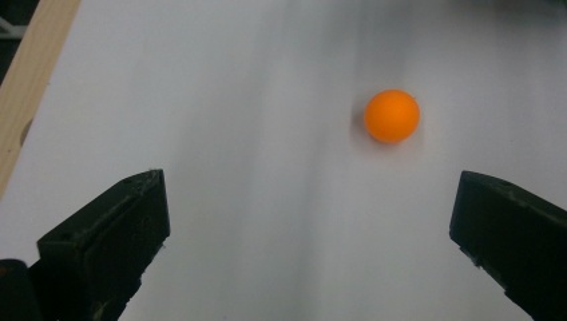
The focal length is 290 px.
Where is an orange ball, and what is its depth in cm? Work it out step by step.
Location: (392, 109)
Edge pixels: (372, 136), (411, 97)
Span in pixels = sqrt((411 - 372)^2 + (136 - 97)^2) = 55 px
Real span ≈ 3.8 cm
Depth = focal length * real span / span in pixels = 290 * 3.8 / 55 = 20.0 cm
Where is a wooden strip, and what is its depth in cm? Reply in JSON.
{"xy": [22, 88], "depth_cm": 35.1}
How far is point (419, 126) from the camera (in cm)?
23.7
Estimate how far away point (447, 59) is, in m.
0.250
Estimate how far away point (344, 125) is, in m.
0.248
